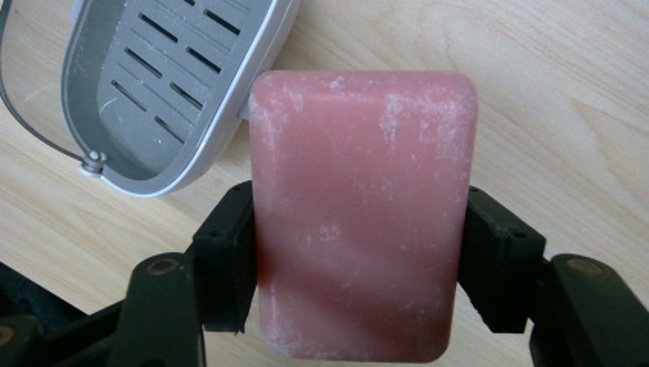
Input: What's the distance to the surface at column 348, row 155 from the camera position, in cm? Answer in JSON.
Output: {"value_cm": 7.4}
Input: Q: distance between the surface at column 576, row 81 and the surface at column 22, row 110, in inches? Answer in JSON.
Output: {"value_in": 11.5}
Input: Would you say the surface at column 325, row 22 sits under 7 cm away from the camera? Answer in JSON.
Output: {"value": false}
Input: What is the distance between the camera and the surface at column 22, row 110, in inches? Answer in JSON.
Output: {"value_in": 7.5}
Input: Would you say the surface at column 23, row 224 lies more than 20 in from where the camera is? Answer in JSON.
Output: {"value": false}
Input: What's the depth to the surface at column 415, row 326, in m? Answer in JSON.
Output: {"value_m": 0.083}
